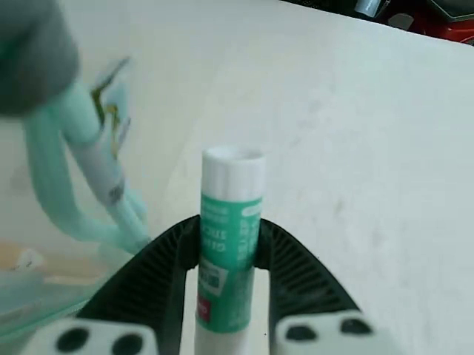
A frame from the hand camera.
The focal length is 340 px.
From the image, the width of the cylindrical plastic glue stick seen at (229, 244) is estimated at 2.1 centimetres.
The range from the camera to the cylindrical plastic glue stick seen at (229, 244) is 12.2 centimetres.
